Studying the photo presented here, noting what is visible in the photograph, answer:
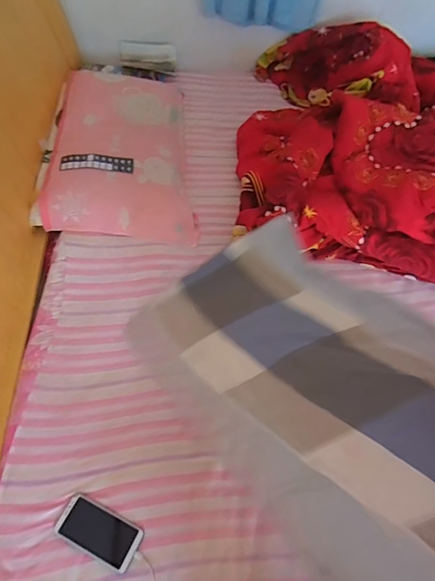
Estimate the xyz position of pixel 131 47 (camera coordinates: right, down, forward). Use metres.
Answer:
(-0.315, -0.887, 1.483)

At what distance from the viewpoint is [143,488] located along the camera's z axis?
31.91 inches

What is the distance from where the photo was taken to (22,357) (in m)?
0.936

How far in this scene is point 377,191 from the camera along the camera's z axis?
3.429 ft

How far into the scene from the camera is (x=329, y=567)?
16.79 inches

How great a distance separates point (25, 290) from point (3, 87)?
534 mm

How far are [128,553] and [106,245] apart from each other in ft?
2.281

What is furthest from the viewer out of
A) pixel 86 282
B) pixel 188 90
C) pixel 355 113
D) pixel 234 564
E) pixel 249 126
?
pixel 188 90

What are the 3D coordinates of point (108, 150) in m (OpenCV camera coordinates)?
(-0.326, -0.417, 1.216)

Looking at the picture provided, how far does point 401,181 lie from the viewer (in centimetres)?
106.2

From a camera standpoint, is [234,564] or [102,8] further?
[102,8]

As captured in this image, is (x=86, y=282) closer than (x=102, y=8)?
Yes

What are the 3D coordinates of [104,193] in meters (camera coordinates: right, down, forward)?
(-0.305, -0.263, 1.104)

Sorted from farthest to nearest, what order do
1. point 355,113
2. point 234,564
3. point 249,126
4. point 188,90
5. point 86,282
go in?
point 188,90 > point 249,126 > point 355,113 > point 86,282 > point 234,564

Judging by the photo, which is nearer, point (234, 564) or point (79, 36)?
point (234, 564)

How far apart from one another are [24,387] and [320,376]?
0.646m

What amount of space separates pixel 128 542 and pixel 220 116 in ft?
4.624

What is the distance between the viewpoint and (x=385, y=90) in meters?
1.204

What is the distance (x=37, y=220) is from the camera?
1.082 m

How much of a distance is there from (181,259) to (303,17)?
1.010m

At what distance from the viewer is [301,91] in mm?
1492

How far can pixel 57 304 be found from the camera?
3.315 ft

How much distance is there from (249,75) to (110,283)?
1.002 m
